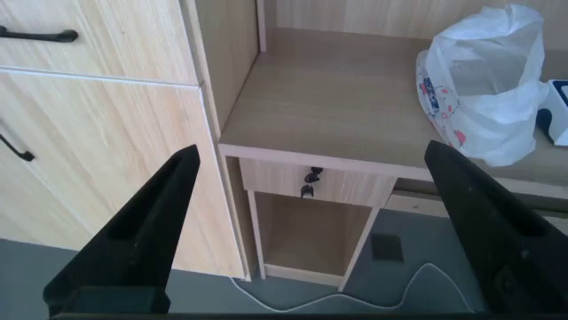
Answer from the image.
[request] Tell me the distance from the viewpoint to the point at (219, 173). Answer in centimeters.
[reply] 57 cm.
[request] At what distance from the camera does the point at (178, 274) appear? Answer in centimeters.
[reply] I'd say 106 cm.
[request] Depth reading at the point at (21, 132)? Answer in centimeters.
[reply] It's about 57 cm away.
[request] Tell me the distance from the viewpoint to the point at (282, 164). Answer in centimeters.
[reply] It's 52 cm away.
